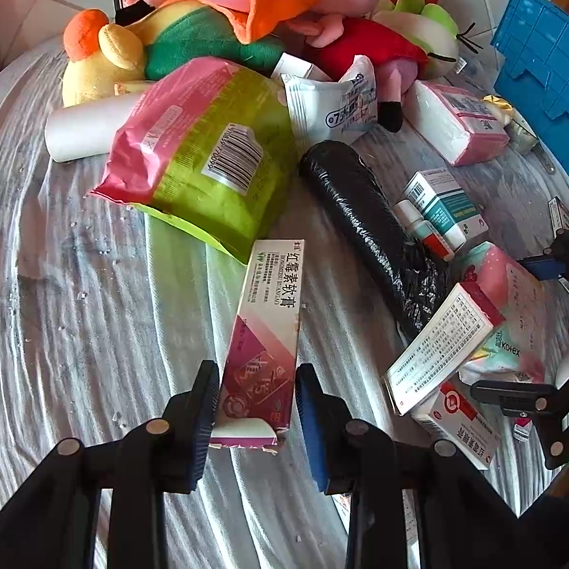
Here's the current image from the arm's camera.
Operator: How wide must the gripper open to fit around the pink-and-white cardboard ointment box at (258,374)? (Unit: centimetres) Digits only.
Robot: 2.8
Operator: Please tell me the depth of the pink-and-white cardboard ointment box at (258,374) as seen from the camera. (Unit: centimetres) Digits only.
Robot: 11.5
